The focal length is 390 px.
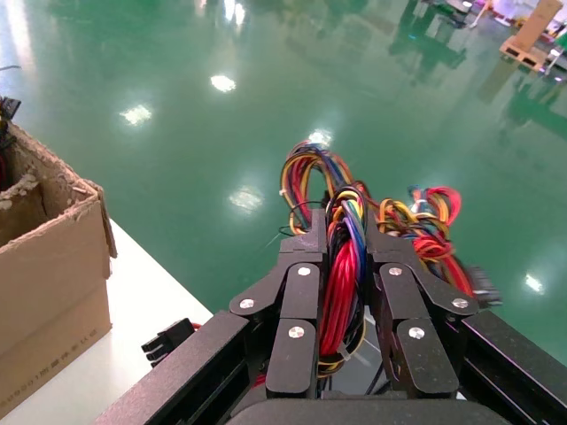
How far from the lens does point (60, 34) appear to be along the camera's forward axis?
223.1 cm

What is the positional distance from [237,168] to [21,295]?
1.522 meters

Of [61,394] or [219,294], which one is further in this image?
[219,294]

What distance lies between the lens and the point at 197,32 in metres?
2.727

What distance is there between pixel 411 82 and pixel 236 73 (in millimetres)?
1538

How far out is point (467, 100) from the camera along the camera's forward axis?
321.8 centimetres

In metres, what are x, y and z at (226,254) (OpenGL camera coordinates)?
(-0.215, -0.162, -1.505)

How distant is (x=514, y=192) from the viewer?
2.365 metres

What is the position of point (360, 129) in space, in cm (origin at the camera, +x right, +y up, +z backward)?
(49.2, 52.7, -243.8)

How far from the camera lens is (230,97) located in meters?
2.276

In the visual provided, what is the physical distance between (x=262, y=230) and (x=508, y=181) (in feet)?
5.951

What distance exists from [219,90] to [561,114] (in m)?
3.418

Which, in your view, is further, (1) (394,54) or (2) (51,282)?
(1) (394,54)

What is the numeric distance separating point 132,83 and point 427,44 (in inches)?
125.85

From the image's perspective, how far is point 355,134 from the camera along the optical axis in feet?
7.809

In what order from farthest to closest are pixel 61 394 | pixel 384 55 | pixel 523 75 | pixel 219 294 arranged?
pixel 523 75 > pixel 384 55 > pixel 219 294 > pixel 61 394

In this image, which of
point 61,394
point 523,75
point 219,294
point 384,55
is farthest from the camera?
point 523,75

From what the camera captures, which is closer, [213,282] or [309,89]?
[213,282]

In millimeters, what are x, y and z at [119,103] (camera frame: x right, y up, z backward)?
(-799, 535, -1966)

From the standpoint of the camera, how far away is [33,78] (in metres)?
1.909

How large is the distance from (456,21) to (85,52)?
4.696 m

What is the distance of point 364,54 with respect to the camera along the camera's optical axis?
3.315 metres

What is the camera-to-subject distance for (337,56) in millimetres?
3136
